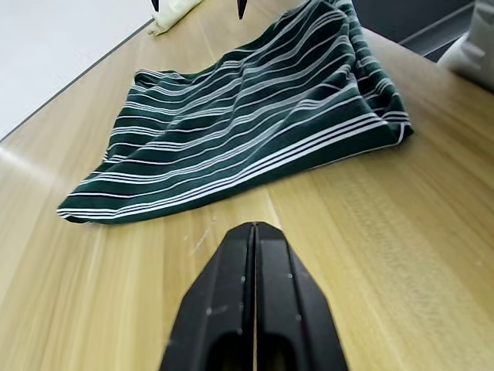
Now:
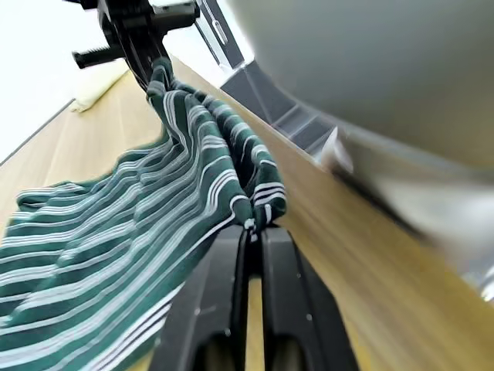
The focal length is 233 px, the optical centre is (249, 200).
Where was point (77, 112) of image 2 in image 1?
[154, 35]
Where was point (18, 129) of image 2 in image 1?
[94, 48]
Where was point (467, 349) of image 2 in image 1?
out of view
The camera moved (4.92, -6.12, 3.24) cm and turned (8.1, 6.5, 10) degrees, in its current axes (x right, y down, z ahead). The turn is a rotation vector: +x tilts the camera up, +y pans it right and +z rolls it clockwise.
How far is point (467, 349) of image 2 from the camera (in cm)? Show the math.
Match in image 1: out of view, so can't triangulate
Estimated depth ≈ 7.5 cm
